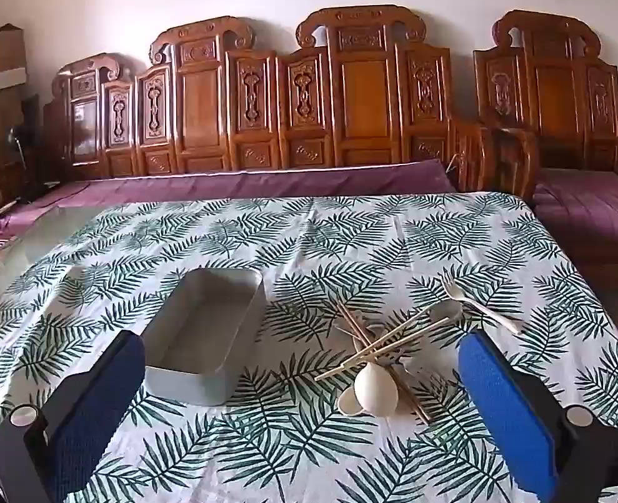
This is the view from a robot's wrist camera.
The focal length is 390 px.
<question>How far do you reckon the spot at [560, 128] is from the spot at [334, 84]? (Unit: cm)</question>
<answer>Looks like 95.8 cm.</answer>
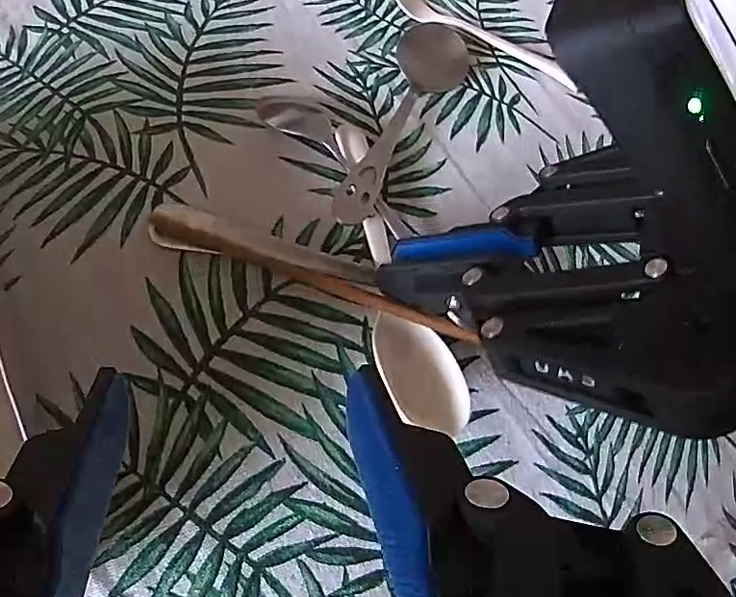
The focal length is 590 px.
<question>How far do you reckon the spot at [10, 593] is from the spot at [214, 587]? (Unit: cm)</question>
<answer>Looks like 12.9 cm.</answer>
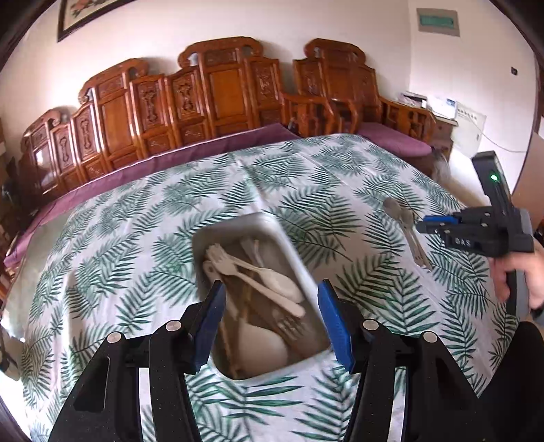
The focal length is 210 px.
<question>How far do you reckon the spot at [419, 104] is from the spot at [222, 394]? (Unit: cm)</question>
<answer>Looks like 207.1 cm.</answer>
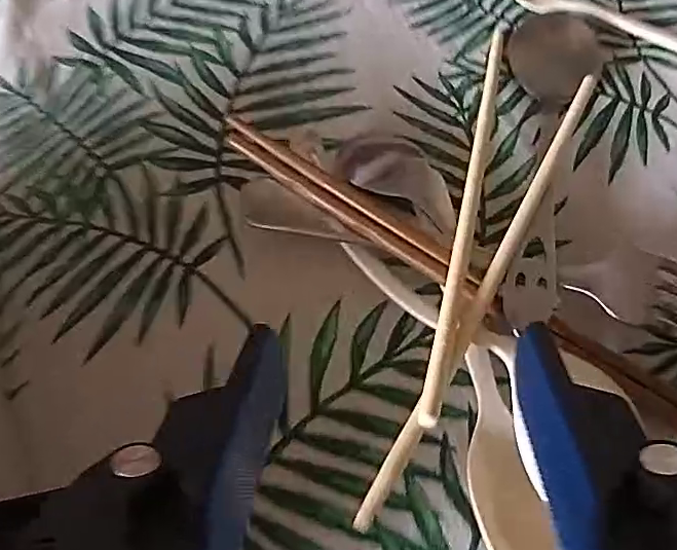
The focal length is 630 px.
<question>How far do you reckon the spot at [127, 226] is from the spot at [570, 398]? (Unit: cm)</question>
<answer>Looks like 17.6 cm.</answer>
